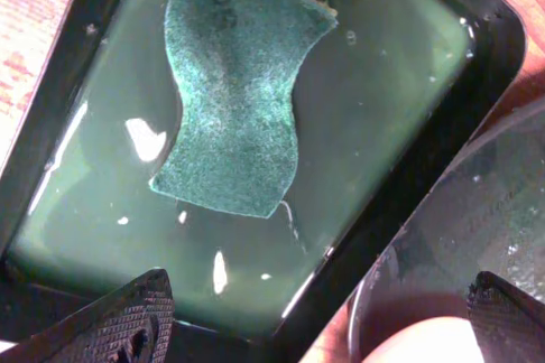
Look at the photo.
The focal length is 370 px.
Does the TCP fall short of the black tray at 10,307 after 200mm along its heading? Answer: No.
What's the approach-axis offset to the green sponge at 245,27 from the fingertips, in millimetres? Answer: 124mm.
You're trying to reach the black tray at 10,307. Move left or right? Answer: Left.
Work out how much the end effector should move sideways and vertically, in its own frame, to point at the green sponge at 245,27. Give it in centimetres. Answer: 3.8cm to the left and 5.2cm up.
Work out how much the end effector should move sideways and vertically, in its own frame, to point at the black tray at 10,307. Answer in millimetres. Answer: 165mm to the left and 82mm down.
